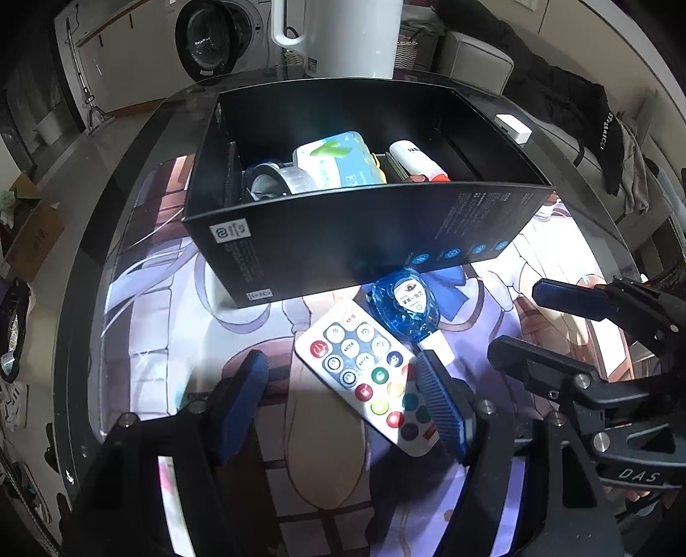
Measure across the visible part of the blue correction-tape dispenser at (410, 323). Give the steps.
Physical size ≈ 2.7 cm
Edges: (393, 335), (437, 306)
Apparent size = √((437 - 393)² + (335 - 306)²) = 53 px
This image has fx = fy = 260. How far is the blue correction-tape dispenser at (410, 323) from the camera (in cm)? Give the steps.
Depth = focal length × physical size / apparent size = 260 × 2.7 / 53 = 13.2 cm
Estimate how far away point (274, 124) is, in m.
0.152
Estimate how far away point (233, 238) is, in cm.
8.5
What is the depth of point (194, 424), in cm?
6.2
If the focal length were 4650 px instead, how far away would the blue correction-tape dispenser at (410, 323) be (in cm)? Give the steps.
Depth = focal length × physical size / apparent size = 4650 × 2.7 / 53 = 236.9 cm
